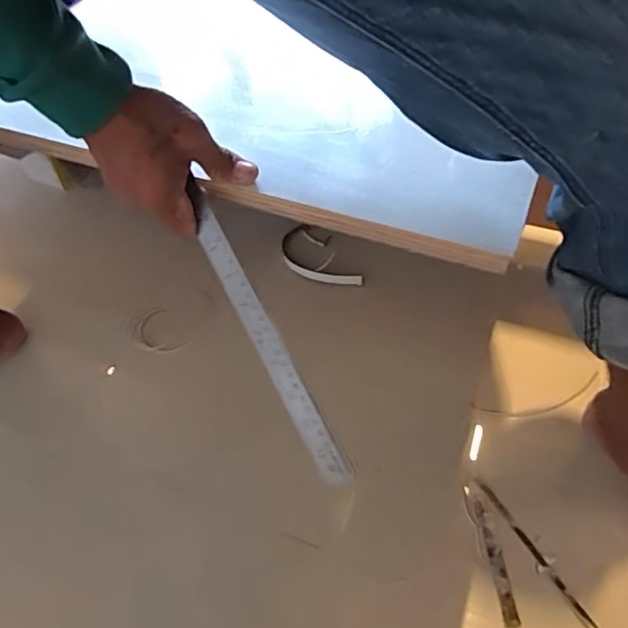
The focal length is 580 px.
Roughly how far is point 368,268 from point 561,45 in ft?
1.860

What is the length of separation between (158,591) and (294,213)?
2.334ft

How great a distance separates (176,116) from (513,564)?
0.528m

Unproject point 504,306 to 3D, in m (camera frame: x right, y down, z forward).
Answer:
(0.255, -0.014, 0.776)

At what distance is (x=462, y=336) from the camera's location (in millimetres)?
771

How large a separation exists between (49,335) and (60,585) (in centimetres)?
37.3

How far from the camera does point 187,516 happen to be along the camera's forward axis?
0.976 meters

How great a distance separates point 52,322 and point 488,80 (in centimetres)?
87.4

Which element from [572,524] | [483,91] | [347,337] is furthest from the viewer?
[347,337]

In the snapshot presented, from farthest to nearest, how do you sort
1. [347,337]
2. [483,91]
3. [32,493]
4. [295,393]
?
[32,493], [347,337], [295,393], [483,91]

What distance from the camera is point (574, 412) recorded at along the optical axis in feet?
2.253

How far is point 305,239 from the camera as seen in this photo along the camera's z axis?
0.856 metres

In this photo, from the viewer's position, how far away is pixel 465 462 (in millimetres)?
662

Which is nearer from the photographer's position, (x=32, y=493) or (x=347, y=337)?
(x=347, y=337)

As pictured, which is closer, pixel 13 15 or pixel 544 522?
pixel 13 15

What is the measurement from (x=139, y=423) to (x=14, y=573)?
10.60 inches

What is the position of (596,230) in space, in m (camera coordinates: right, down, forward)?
(0.179, -0.055, 0.362)

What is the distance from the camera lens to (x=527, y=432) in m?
0.679

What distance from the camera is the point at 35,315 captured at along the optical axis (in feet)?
3.174

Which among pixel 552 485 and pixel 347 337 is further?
pixel 347 337

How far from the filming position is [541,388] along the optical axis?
734 millimetres

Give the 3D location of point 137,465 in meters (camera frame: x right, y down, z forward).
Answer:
(-0.291, 0.242, 0.986)

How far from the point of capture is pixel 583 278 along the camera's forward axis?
1.380 ft
